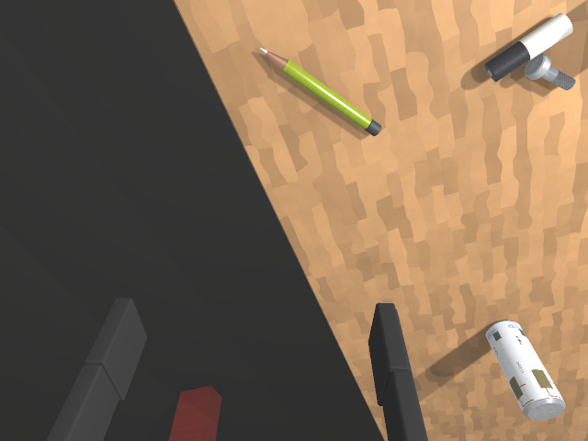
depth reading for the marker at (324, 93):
381 mm
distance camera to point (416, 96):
397 mm
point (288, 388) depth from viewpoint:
2431 mm
